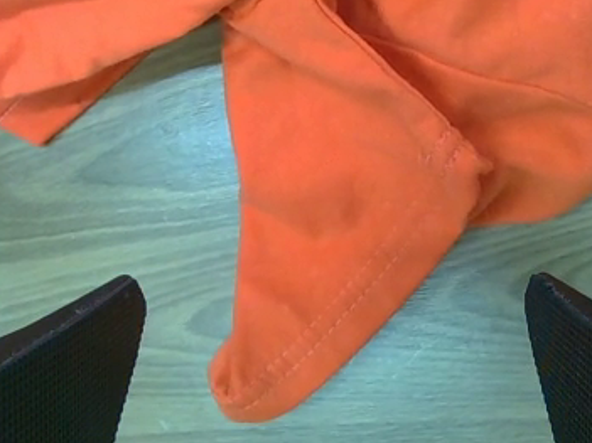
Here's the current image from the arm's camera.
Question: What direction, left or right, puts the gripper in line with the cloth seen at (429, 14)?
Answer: right

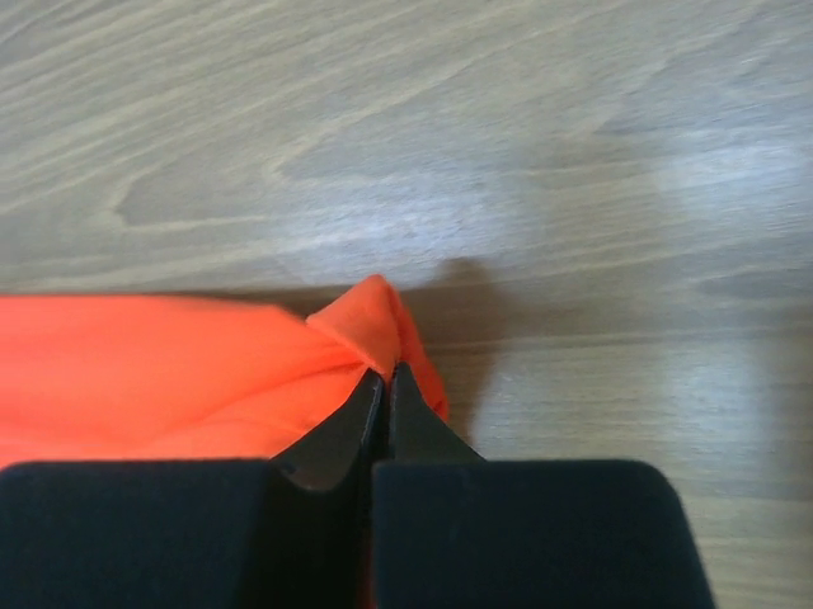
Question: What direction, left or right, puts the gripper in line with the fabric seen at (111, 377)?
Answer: left

